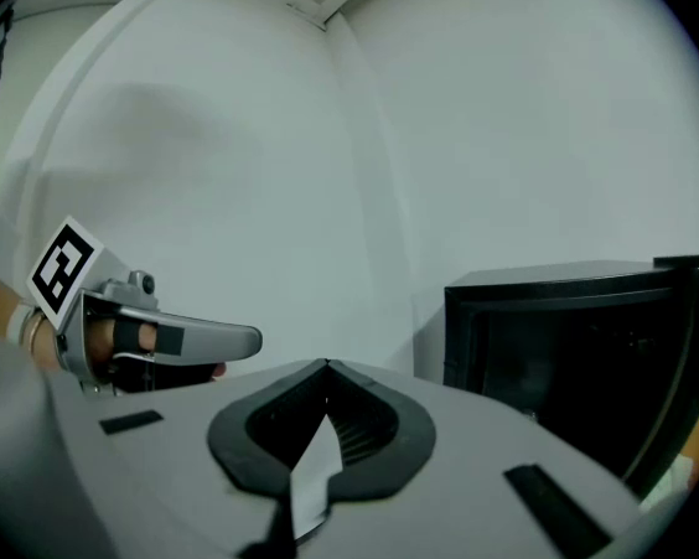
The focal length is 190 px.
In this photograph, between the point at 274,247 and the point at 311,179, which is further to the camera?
the point at 311,179

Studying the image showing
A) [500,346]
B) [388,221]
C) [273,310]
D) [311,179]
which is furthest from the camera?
[388,221]

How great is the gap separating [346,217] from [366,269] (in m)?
0.199

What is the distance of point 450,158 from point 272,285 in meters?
0.647

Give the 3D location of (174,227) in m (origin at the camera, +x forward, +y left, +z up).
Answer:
(0.259, 0.328, 0.097)

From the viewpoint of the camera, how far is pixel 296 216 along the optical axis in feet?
1.568

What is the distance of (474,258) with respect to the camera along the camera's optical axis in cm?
51.0

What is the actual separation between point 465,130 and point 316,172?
0.495m

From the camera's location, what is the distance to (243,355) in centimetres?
12.2

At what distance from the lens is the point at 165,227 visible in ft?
0.809

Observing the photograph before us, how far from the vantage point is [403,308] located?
2.013 feet

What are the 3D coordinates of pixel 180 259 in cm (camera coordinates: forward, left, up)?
(27.0, 31.5, 3.5)

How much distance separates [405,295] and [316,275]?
296mm

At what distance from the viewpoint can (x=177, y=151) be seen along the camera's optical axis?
0.247m

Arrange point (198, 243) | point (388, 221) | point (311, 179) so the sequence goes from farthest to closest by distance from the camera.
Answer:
1. point (388, 221)
2. point (311, 179)
3. point (198, 243)

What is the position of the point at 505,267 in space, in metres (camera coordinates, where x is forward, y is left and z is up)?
(0.455, -0.440, 0.031)

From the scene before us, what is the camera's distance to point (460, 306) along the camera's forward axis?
0.788 ft

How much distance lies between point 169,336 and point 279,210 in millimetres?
418

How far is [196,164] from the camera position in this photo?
28.1cm

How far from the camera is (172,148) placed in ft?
0.779

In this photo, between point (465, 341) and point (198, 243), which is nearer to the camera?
point (465, 341)

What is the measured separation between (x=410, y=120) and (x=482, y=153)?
0.285 metres

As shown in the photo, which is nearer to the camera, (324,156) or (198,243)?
(198,243)
